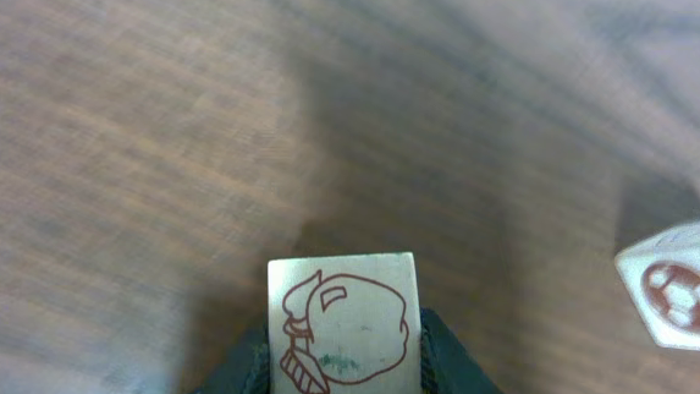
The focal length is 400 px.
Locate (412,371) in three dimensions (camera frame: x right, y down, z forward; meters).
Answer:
(0.012, 0.034, 0.078)

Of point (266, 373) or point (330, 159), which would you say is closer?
point (266, 373)

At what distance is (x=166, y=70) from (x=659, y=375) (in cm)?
17.6

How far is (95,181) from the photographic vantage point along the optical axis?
104 millimetres

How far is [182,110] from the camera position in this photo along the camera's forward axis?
0.374 feet

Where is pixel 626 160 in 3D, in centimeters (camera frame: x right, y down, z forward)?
(9.8, -1.3, 14.2)

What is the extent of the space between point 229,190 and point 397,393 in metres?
0.07

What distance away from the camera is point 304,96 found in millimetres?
123

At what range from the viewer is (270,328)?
0.08m

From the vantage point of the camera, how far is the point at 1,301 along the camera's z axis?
93 mm

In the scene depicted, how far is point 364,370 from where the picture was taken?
0.254ft

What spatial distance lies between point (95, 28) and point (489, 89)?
4.98 inches

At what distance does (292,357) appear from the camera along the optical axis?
79mm

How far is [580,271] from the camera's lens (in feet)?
0.42

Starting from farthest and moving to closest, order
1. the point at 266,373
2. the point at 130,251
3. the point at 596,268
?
the point at 596,268 > the point at 130,251 > the point at 266,373

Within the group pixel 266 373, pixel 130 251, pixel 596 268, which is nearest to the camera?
pixel 266 373

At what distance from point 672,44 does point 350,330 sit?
0.588 ft

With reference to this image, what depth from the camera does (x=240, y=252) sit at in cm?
10.7

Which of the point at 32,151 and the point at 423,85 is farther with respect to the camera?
the point at 423,85

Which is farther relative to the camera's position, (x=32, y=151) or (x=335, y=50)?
(x=335, y=50)

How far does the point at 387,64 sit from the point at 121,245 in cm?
9.7

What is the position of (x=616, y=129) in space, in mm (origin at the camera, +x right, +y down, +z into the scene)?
(97, -25, 145)

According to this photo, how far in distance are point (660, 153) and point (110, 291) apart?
0.607ft
